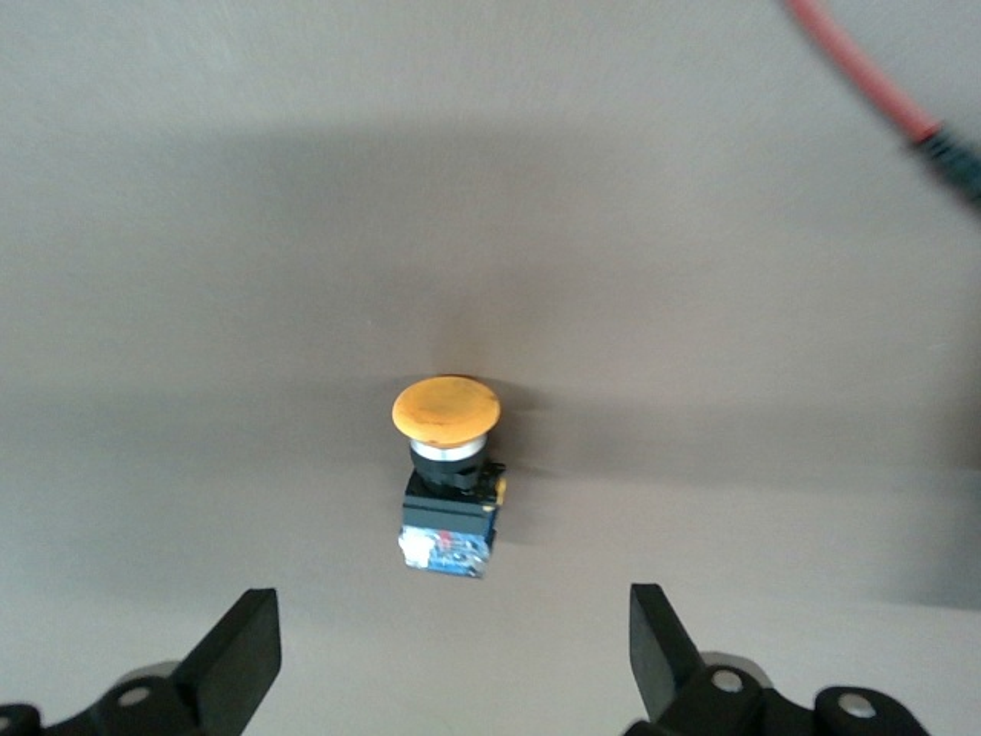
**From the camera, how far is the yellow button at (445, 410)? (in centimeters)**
21.3

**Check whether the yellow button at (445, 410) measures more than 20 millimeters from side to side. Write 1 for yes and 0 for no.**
1

